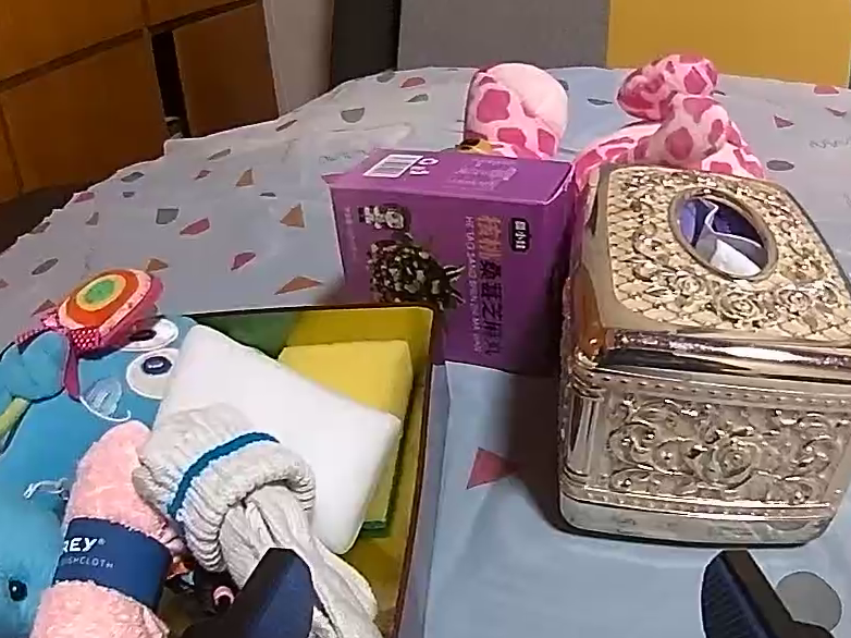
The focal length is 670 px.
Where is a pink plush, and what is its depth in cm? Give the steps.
Location: (517, 108)
Edges: (467, 104), (567, 115)
Span in pixels = √((567 - 467)² + (115 - 104)²) = 101 px
Real span ≈ 6.5 cm
Depth = focal length × real span / span in pixels = 670 × 6.5 / 101 = 43.1 cm
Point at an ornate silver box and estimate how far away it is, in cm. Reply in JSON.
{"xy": [723, 358], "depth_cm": 21.1}
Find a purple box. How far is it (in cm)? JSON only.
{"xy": [456, 231], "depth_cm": 32.0}
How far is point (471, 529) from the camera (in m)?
0.275
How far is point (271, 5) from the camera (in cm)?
134.8
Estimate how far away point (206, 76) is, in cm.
122.1
